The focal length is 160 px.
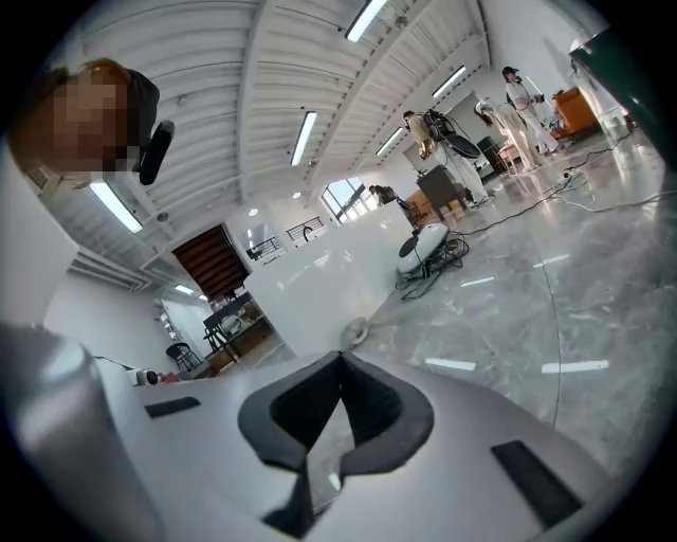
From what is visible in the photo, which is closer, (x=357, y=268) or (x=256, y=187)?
(x=357, y=268)

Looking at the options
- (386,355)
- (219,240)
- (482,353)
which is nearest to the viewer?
(482,353)

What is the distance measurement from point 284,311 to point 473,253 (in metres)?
1.050

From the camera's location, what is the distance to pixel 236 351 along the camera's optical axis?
8.033ft

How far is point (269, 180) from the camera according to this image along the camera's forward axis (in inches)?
129.54

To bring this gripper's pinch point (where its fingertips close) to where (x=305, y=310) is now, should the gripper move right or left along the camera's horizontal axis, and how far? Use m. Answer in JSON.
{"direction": "left", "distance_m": 0.168}

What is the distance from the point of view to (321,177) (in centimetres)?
428.4

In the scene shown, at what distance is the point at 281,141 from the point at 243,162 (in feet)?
2.830

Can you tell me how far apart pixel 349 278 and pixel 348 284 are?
0.033 m

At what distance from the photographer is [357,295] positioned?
91.7 cm

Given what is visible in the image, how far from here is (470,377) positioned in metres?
0.269

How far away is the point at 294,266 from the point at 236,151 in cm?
281.9

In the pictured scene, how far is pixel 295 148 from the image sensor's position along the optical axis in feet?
8.067

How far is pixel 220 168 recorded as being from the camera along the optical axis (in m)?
2.093

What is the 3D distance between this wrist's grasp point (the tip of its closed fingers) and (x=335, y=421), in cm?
47.7

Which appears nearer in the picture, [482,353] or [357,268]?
[482,353]

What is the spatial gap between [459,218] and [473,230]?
810 millimetres

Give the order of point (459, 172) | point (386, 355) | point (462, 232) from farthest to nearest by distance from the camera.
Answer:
point (459, 172) → point (462, 232) → point (386, 355)

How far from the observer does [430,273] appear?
0.893 metres

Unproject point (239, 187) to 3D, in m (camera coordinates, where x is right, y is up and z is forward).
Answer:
(-2.138, 1.814, 2.786)

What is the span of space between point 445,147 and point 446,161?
0.176 m

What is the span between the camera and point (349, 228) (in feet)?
3.359

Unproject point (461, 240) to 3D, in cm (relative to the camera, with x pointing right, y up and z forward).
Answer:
(75.8, 21.0, 85.8)

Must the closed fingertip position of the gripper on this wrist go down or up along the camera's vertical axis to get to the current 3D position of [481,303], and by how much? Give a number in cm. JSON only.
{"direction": "down", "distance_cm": 4.5}

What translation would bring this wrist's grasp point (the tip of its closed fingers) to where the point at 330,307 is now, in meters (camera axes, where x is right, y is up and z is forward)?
(-0.049, -0.121, 0.713)

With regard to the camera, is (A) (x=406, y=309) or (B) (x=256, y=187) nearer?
(A) (x=406, y=309)

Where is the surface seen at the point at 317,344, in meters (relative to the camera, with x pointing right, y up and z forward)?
(-0.114, -0.343, 0.737)
